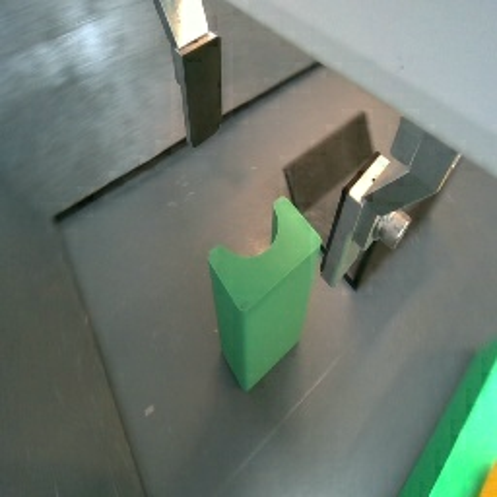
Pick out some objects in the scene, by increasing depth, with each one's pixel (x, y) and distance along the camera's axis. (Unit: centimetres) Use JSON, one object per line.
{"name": "green plastic part", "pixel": [263, 299], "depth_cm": 16.4}
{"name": "green plastic part", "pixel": [461, 451], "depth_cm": 17.3}

